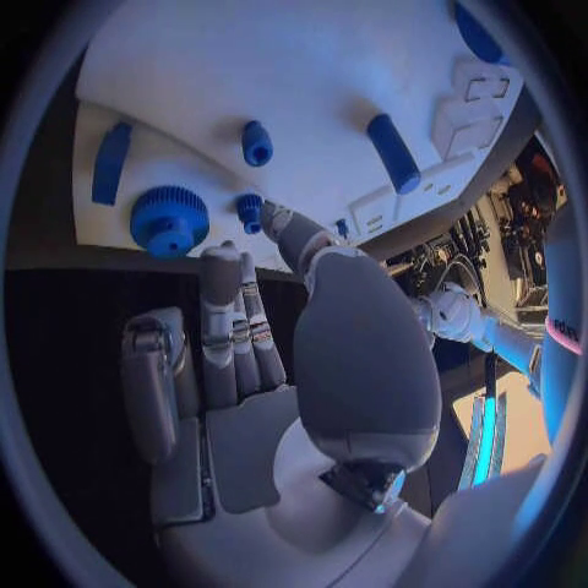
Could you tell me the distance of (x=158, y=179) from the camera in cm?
7.3

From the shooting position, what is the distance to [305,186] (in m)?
0.122

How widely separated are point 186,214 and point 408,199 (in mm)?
248

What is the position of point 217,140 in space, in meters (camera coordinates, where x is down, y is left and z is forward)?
(-0.061, 0.036, 0.064)

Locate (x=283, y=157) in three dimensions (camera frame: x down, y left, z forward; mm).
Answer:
(-67, 4, 88)

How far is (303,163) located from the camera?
9.8 centimetres

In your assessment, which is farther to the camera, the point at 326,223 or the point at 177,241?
the point at 326,223

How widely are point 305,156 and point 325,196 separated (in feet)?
0.188

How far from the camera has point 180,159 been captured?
0.229ft

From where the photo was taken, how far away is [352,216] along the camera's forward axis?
196 millimetres

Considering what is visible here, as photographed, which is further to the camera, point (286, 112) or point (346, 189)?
point (346, 189)

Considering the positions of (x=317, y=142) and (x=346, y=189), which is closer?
(x=317, y=142)

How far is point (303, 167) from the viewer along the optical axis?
3.98 inches

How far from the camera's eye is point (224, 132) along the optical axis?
0.203ft

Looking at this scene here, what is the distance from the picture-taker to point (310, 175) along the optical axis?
111mm

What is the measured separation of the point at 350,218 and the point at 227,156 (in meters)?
0.177

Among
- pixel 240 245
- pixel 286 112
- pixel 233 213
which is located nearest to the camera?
pixel 286 112

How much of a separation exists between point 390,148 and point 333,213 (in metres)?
0.118

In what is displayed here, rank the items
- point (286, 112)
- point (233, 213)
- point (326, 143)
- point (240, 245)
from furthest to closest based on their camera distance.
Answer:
1. point (240, 245)
2. point (233, 213)
3. point (326, 143)
4. point (286, 112)

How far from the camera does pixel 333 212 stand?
18.1 centimetres

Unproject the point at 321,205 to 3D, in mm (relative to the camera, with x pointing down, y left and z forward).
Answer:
(-74, -33, 159)

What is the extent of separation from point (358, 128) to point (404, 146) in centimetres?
3.0

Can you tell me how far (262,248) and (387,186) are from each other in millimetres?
163
